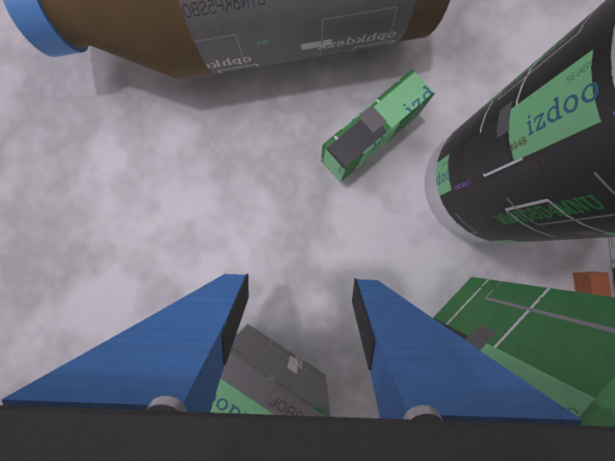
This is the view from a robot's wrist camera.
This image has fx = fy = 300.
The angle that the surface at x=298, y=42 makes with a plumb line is 2 deg.
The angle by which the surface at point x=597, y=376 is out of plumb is 0 deg.
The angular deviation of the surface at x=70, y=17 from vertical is 34 deg.
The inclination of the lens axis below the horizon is 85 deg.
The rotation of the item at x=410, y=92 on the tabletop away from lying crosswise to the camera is 41 deg.
